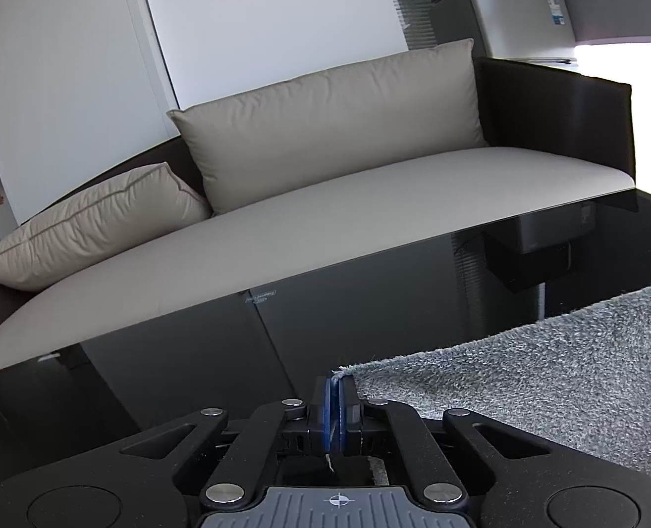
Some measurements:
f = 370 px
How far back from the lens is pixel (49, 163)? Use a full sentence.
The z-distance from the camera to pixel (49, 163) is 51.7 in.
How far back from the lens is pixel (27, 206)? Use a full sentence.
The z-distance from the camera to pixel (27, 206) is 54.0 in.
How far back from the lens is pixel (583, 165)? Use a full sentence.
The z-distance from the camera to pixel (583, 165) is 27.0 in.
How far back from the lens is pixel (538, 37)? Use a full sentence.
The z-distance from the camera to pixel (538, 37) is 43.4 in.
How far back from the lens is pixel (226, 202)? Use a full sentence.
The z-distance from the camera to pixel (226, 202) is 46.0 in.
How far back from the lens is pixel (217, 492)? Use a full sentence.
The z-distance from the camera to pixel (217, 492) is 2.2 in.
